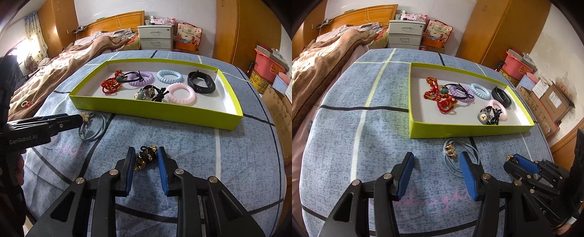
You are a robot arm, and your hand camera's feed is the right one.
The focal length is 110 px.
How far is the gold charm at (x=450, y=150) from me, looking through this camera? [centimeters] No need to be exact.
Approx. 13 centimeters
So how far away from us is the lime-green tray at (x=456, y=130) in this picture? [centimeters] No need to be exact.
Approx. 13 centimeters
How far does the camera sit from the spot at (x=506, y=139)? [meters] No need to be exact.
Approx. 0.18 meters
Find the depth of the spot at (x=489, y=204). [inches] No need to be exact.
Approx. 2 inches
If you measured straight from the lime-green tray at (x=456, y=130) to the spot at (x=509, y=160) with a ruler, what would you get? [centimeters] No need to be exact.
Approx. 11 centimeters
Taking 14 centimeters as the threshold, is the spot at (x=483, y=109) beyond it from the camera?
Yes
